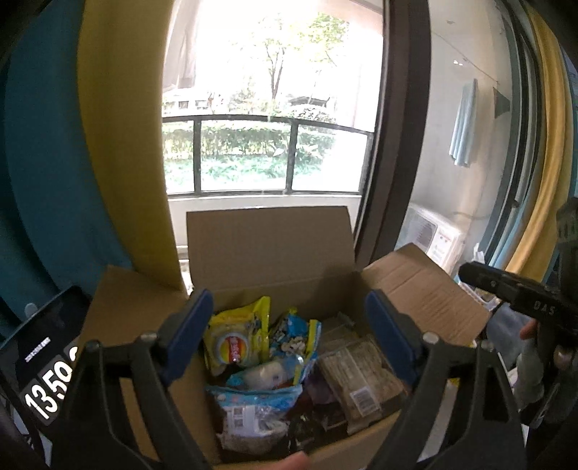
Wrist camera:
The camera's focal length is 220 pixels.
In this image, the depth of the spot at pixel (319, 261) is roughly 34.2 cm.
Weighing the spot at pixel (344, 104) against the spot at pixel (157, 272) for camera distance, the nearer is the spot at pixel (157, 272).
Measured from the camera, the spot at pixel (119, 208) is 17.3 cm away.
